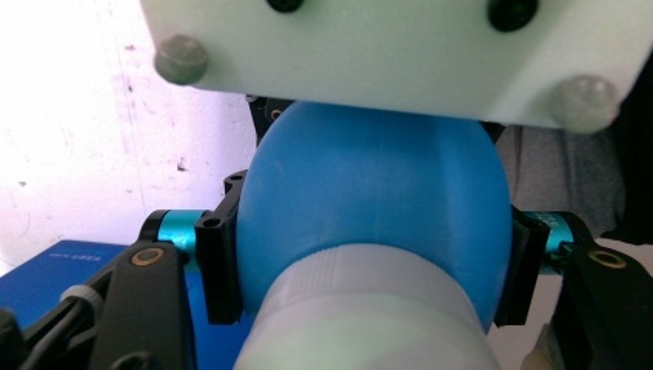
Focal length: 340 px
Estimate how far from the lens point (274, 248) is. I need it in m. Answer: 0.072
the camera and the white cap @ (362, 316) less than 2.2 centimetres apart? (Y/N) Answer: N
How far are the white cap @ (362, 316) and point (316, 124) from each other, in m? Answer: 0.041
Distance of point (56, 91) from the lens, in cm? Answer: 27.9
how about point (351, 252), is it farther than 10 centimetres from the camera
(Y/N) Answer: N
